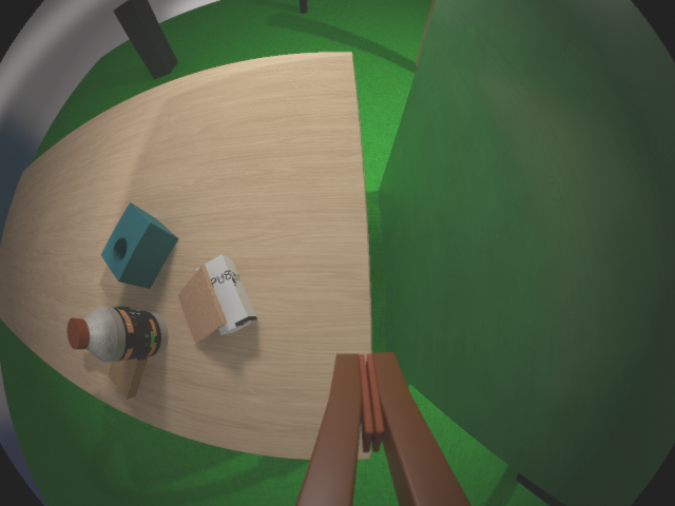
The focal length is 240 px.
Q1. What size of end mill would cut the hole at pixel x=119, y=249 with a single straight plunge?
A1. ~3.1 cm.

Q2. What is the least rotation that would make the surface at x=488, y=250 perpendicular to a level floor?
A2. ~0°.

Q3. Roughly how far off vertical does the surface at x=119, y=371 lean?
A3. ~90°.

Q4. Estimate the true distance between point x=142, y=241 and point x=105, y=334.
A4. ~11.5 cm.

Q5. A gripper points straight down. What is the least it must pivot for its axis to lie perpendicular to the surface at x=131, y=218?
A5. ~0°.

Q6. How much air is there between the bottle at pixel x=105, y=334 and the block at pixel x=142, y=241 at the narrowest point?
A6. ~3.1 cm.

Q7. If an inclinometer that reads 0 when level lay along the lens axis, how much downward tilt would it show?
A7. ~76°.

